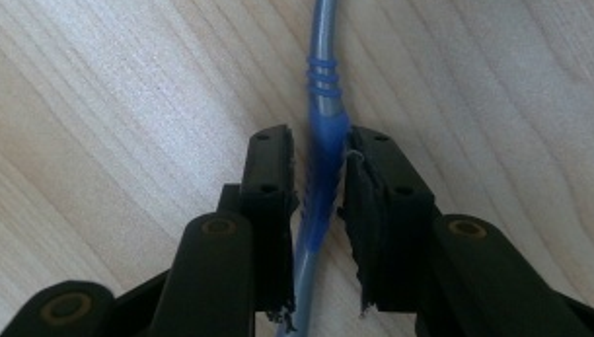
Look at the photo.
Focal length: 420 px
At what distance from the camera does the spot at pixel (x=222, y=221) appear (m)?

0.073 metres

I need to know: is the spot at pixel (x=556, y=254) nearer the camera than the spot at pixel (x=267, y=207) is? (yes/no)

no

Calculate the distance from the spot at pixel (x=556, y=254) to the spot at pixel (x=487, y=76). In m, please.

0.059 metres

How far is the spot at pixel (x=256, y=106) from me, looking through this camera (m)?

0.114 metres

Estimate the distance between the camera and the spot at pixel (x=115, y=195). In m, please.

0.121 metres

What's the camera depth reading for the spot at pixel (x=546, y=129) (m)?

0.119 metres

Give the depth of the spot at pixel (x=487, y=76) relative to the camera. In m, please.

0.114 metres

